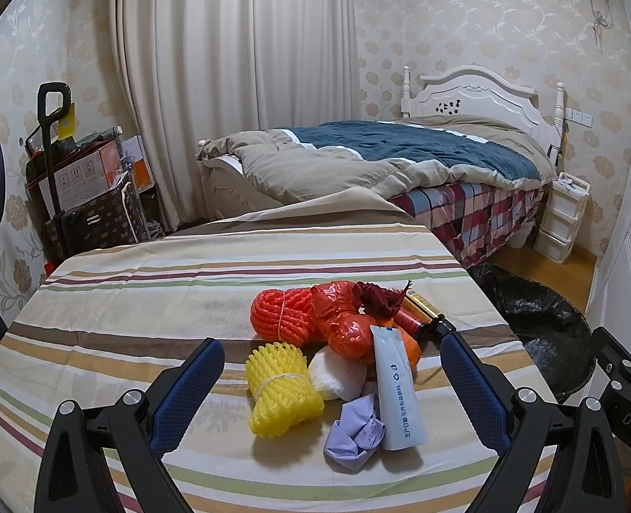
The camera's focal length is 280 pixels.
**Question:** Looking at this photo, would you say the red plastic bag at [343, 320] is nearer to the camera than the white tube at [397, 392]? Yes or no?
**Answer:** no

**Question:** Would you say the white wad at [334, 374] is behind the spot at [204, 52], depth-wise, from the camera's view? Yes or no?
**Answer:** no

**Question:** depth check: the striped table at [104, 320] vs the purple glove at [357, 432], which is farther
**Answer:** the striped table

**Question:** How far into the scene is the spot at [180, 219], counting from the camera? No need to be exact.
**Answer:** 75 in

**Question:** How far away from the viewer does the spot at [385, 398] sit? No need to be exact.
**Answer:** 6 in

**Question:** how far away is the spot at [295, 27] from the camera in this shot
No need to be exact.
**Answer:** 66 in

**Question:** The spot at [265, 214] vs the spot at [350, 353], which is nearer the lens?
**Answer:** the spot at [350, 353]

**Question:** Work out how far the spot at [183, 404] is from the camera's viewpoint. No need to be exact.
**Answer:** 3 in

